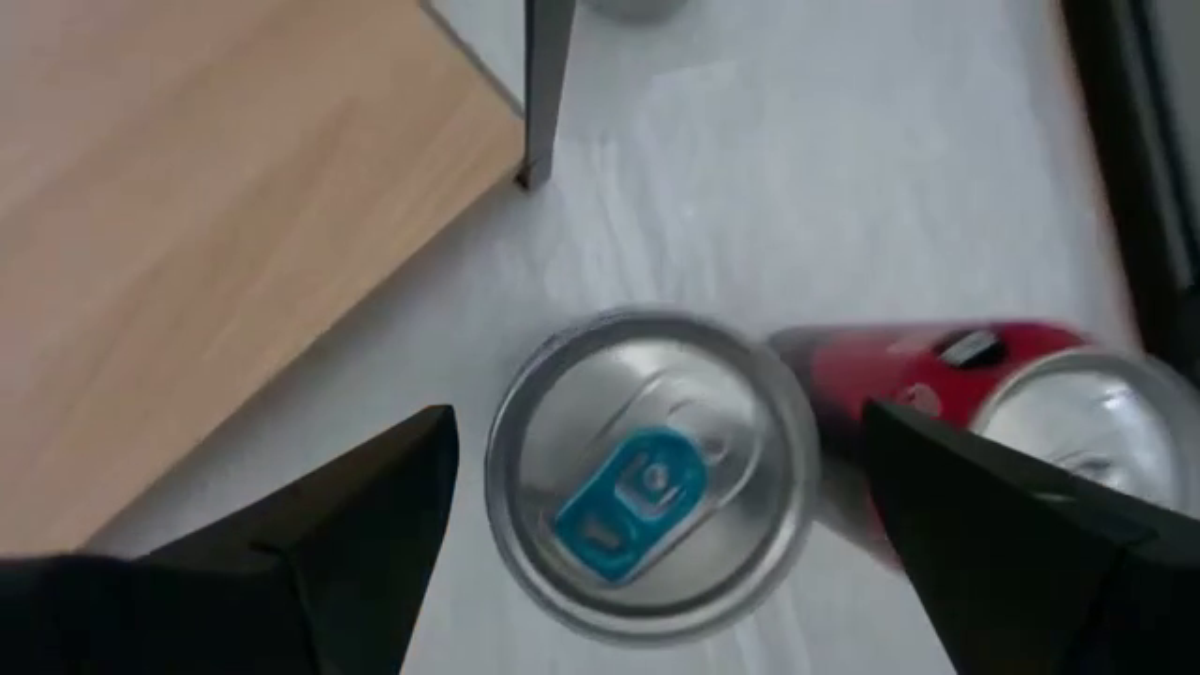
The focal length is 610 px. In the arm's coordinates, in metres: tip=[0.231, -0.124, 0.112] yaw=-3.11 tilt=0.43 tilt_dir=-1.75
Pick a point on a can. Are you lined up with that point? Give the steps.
Can: at (651, 469)
Spot straight below the gripper: (656, 442)
Offset right in the picture ≈ -0.003 m
Offset up in the picture ≈ -0.003 m
Picture right, in the arm's axes = (cos(yaw), sin(yaw)) = (cos(-3.11), sin(-3.11)) = (-1.000, -0.032)
Picture up, in the arm's axes = (-sin(yaw), cos(yaw)) = (0.032, -1.000)
Move = offset right · picture right + offset up · picture up = -0.003 · (-1.000, -0.032) + (-0.003) · (0.032, -1.000) = (0.003, 0.003) m
Goal = tip + move = (0.231, -0.124) + (0.003, 0.003) = (0.234, -0.121) m
Distance to move = √(0.003² + 0.003²) = 0.004 m
Lined up (within 0.02 m)? 0.004 < 0.02, so yes
